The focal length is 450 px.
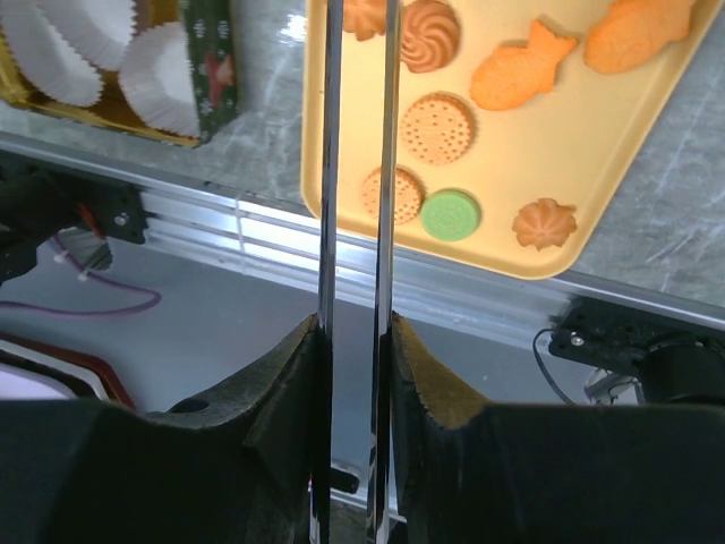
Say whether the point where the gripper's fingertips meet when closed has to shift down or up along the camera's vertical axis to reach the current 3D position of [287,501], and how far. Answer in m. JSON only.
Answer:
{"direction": "down", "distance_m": 0.023}

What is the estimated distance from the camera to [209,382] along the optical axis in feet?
2.02

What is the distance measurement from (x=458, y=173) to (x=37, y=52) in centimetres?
32.9

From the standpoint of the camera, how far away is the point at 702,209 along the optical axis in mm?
302

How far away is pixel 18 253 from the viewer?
1.239ft

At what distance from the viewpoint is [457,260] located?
14.35 inches

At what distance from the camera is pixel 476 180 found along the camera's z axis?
1.079 ft

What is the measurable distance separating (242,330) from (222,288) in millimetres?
63

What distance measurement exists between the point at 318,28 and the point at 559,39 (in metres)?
0.15

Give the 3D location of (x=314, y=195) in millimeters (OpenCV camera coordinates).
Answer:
(-47, -61, 369)

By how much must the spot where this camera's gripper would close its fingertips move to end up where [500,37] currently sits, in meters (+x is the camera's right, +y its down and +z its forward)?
(0.083, -0.157, 0.117)

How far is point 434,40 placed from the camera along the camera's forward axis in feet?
0.88

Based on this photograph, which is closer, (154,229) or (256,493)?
(256,493)

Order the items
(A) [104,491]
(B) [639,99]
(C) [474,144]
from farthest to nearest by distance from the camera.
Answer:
(C) [474,144] > (B) [639,99] > (A) [104,491]

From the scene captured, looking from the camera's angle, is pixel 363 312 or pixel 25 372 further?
pixel 25 372

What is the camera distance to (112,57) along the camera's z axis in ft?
1.03

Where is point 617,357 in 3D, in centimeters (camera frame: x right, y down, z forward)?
(22.0, 7.8, 39.4)

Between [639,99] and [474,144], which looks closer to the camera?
[639,99]

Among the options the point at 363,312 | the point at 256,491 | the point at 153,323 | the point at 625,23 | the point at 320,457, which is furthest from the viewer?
the point at 153,323

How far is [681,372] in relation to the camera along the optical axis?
33.6cm

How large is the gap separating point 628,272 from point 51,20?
453 millimetres

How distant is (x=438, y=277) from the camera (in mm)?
397

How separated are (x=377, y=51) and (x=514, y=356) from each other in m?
0.30

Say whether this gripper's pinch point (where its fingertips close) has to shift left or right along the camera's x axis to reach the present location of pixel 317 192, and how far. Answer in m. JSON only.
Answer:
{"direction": "left", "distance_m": 0.039}

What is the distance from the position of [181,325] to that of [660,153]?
1.683 feet

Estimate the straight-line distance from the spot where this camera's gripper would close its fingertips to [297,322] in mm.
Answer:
344

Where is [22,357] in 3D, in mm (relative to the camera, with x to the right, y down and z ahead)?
(-499, 126, 631)
